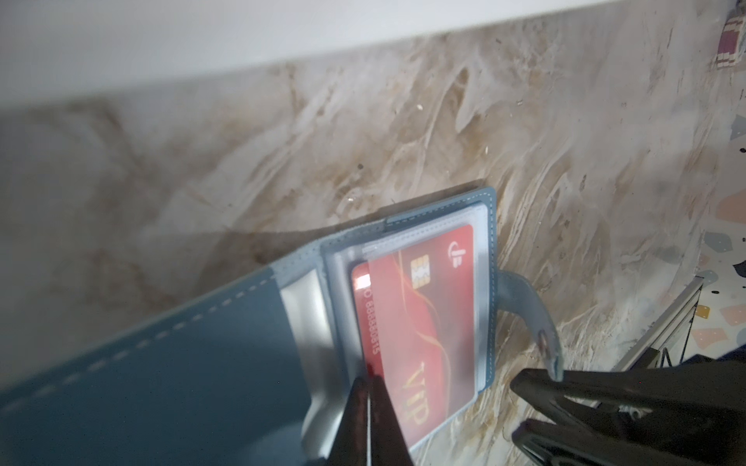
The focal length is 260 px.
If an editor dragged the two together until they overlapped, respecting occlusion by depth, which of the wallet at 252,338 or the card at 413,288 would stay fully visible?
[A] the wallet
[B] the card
A

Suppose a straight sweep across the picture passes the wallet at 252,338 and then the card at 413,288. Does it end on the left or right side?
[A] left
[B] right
B

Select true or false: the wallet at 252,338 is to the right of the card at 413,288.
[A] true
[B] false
B

